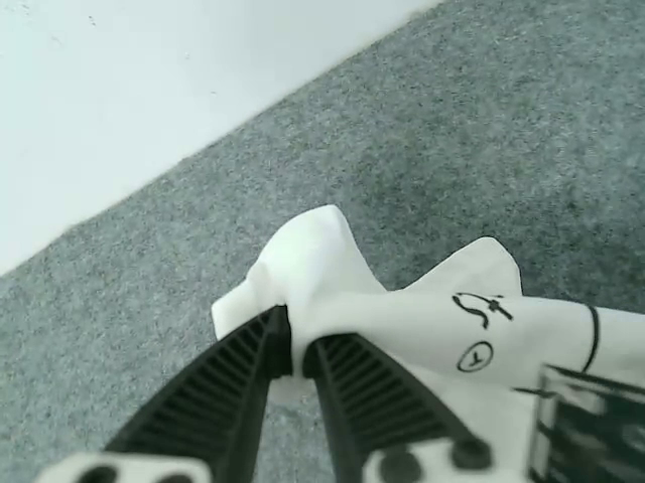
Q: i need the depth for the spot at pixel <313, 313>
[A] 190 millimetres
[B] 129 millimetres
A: B
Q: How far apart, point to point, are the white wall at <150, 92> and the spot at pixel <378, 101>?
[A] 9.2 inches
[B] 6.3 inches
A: B
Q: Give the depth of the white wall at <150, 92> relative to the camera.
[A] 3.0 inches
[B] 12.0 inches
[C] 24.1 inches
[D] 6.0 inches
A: B
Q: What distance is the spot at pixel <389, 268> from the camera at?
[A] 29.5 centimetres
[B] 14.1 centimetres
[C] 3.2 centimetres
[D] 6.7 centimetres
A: A
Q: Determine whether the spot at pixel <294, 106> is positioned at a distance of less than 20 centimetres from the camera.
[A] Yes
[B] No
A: B
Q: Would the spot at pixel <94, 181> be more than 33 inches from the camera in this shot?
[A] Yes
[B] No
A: B
